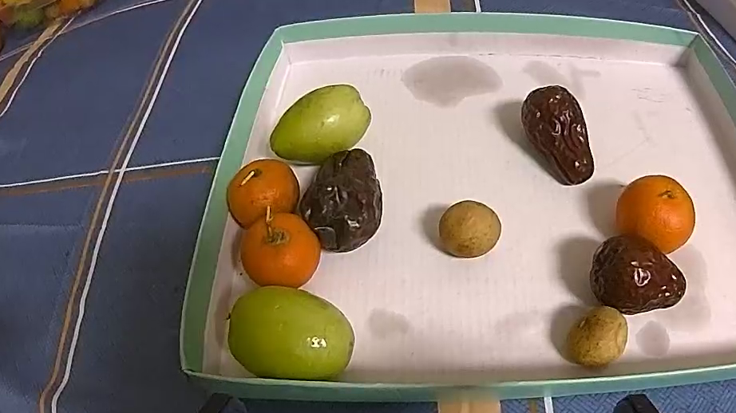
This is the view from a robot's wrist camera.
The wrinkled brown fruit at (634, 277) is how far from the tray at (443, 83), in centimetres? 17.0 cm
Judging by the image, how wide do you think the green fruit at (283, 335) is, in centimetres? 3.5 cm
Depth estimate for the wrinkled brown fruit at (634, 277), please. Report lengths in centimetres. 18.8 cm
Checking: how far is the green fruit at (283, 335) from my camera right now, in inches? 6.9 in
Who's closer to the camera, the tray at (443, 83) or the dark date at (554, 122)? the dark date
